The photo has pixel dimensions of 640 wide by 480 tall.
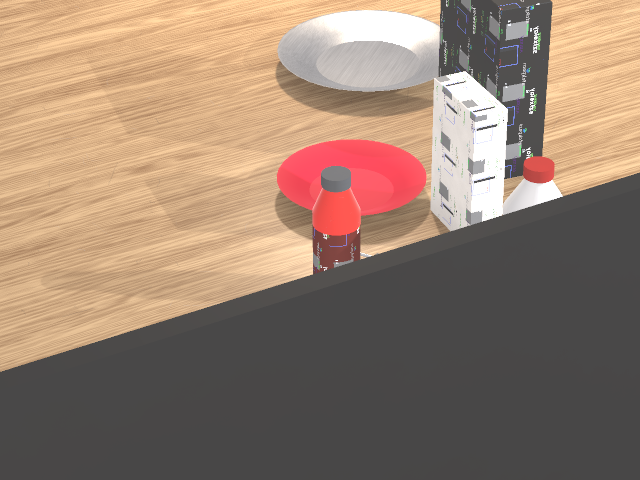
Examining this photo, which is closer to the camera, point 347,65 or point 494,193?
point 494,193

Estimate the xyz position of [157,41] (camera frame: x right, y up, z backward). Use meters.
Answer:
(-0.216, 0.264, -2.270)

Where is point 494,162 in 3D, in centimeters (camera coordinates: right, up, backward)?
(18.2, 8.1, -178.4)

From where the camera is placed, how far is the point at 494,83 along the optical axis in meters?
1.90

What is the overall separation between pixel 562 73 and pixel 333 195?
59.3 cm

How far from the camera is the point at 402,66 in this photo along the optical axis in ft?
7.19

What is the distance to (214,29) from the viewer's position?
7.541ft

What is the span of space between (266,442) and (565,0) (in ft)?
4.00

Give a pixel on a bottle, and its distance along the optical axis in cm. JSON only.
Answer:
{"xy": [335, 221], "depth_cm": 169.8}

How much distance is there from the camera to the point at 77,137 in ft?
6.74

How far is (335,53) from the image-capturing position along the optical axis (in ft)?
7.30

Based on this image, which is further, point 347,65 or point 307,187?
point 347,65

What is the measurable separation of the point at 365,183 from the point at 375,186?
1.3 cm

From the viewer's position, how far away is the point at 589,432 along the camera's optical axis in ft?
4.92

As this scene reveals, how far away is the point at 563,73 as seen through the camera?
217.9 cm

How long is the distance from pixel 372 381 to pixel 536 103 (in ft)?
2.20

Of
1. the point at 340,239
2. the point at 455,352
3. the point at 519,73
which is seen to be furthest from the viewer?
the point at 519,73

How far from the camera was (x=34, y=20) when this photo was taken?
2329 mm
